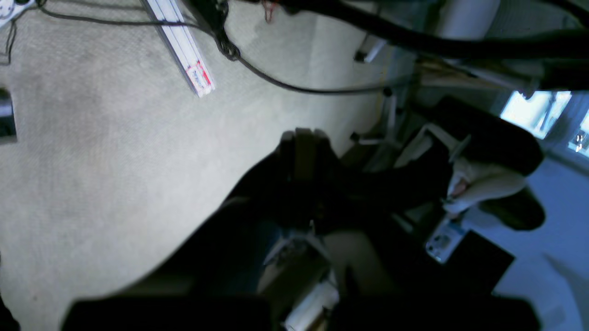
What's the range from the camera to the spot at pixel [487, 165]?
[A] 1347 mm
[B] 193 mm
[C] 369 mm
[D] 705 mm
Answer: A
